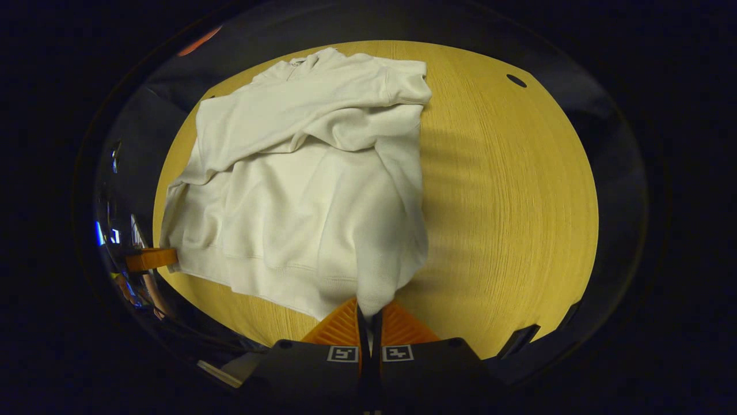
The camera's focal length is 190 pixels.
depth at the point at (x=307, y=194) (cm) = 19.7
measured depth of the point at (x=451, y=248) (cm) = 18.2
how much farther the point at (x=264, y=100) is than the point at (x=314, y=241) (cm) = 5.1
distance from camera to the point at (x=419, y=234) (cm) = 16.9
